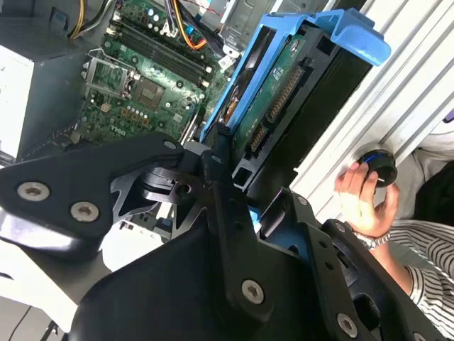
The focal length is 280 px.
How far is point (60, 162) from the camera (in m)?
0.077
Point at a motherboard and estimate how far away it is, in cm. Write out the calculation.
Location: (152, 83)
Opposite edges: (91, 58), (203, 118)
Apparent size = sqrt((203 - 91)^2 + (118 - 58)^2) = 127 px
Actual size: about 18.4 cm
Distance from the camera = focal length * actual size / apparent size = 280 * 18.4 / 127 = 40.6 cm
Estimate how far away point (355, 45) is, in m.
0.100
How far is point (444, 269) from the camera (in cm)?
66.1
